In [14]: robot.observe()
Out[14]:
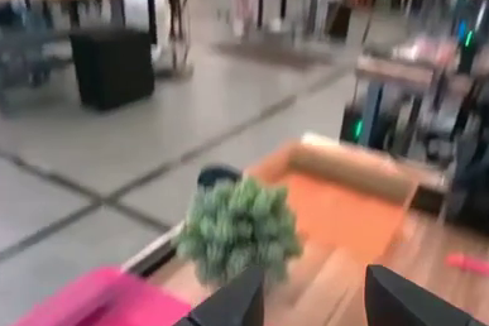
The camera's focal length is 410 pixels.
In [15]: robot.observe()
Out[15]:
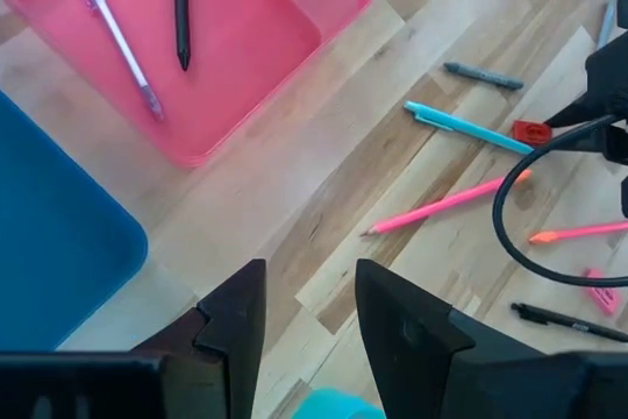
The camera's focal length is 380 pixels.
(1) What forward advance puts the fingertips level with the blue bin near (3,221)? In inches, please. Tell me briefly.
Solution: 5.0 inches along the approach axis.
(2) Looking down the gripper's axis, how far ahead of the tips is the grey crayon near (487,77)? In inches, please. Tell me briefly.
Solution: Around 11.1 inches forward.
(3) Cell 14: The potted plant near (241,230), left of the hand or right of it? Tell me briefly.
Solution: Going by the photo, left.
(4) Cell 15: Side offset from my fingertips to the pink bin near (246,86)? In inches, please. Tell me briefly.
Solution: Close to 1.6 inches left.
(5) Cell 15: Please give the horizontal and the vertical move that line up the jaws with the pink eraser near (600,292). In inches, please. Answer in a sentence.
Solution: Shift 11.8 inches right and 5.6 inches down.
